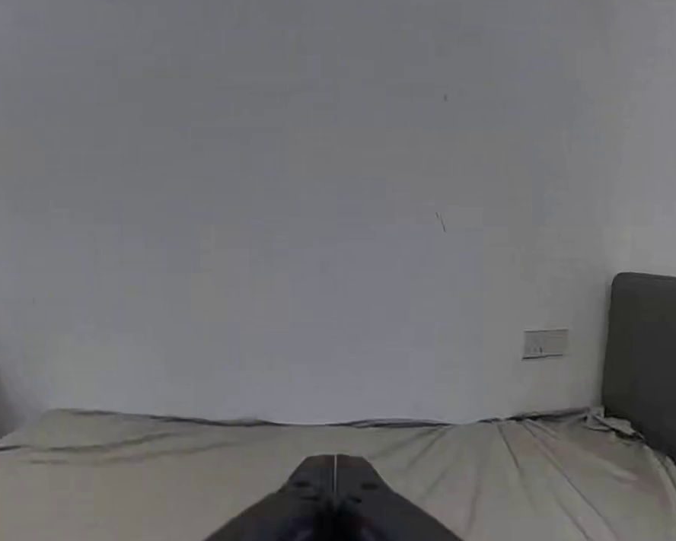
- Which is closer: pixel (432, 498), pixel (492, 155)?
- Pixel (432, 498).
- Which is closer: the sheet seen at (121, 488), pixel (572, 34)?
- The sheet seen at (121, 488).
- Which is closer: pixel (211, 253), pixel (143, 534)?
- Pixel (143, 534).
